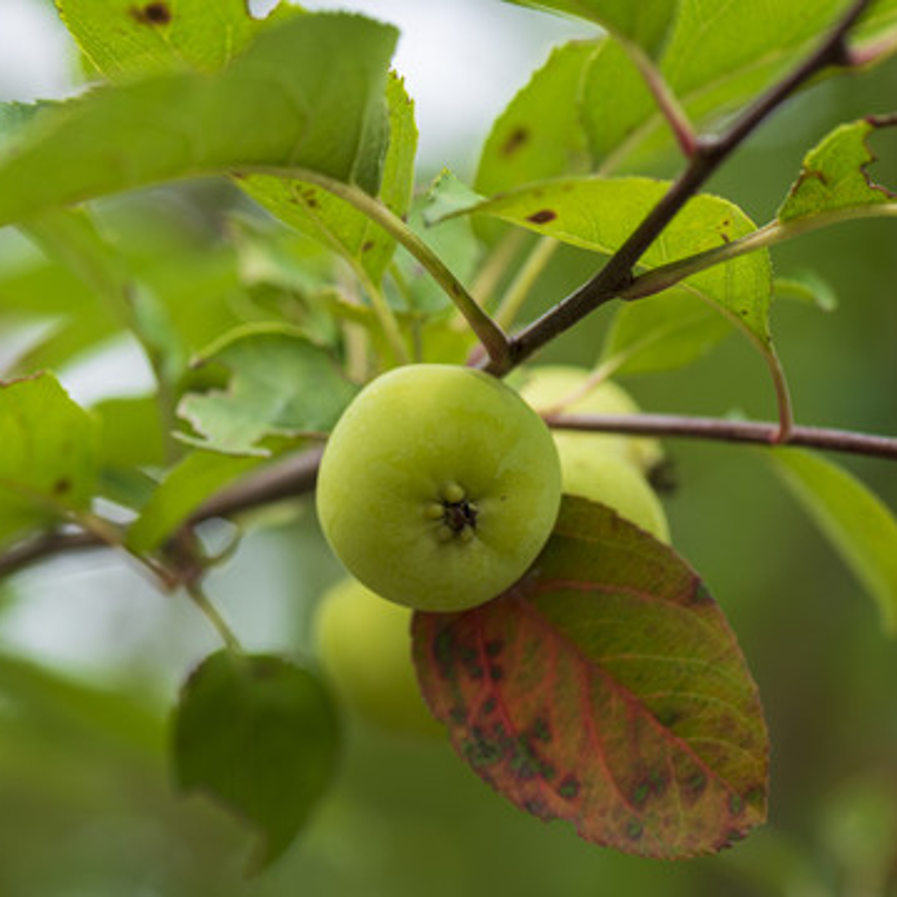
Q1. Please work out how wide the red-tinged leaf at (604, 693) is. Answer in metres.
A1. Roughly 0.040 metres.

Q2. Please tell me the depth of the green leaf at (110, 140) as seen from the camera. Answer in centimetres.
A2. Approximately 20.4 centimetres.

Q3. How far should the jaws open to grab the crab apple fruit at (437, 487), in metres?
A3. The crab apple fruit at (437, 487): about 0.031 metres.

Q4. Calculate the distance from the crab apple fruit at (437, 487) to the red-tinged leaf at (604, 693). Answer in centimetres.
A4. Around 4.3 centimetres, point to point.

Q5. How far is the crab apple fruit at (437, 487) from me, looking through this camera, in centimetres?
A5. 24.9 centimetres from the camera.

